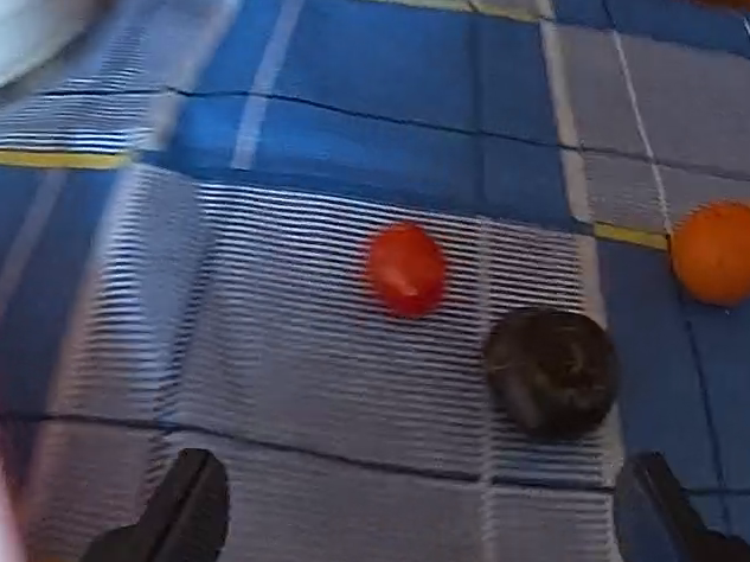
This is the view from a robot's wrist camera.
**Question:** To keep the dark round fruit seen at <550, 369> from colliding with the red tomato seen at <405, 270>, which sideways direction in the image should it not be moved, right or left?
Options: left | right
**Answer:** left

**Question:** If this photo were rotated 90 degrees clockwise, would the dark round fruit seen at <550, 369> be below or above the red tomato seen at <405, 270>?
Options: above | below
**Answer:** below

